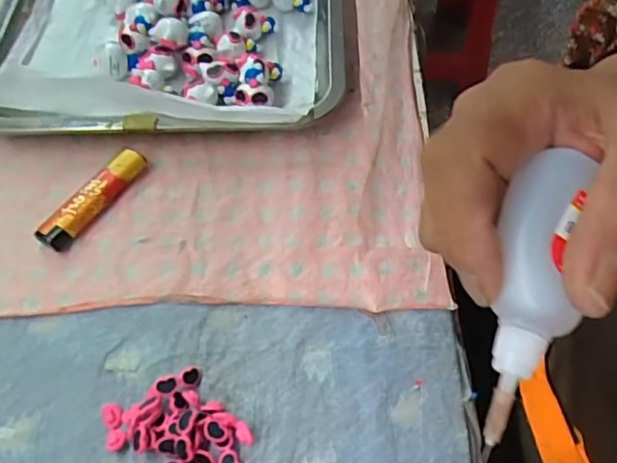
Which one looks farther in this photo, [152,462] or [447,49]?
[447,49]

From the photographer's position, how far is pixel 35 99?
393 millimetres

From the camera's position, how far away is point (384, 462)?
0.279 metres

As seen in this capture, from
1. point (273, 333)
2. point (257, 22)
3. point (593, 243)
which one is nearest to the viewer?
point (593, 243)

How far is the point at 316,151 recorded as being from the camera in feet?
1.268

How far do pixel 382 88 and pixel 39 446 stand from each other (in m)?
0.312

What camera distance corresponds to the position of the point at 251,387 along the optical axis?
0.993 ft

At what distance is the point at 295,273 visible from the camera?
339 mm

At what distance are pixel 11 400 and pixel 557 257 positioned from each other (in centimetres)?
28.1

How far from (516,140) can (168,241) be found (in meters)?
0.234

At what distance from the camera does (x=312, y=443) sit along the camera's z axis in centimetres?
28.6

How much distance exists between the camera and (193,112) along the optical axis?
14.79 inches

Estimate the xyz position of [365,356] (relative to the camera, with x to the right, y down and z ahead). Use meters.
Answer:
(0.031, 0.068, 0.308)

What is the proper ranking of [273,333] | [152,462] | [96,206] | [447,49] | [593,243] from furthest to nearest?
[447,49] → [96,206] → [273,333] → [152,462] → [593,243]

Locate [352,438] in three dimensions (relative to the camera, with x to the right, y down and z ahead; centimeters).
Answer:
(2.3, 10.5, 28.6)

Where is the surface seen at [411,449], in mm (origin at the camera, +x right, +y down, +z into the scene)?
(52, 110, 282)

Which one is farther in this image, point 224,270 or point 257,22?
point 257,22

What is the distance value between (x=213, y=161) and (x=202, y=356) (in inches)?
5.43

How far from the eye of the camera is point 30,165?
39.9 centimetres

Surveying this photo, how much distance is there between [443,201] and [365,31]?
306 mm

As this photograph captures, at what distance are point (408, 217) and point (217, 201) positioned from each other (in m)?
0.124

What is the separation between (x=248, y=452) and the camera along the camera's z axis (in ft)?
0.932
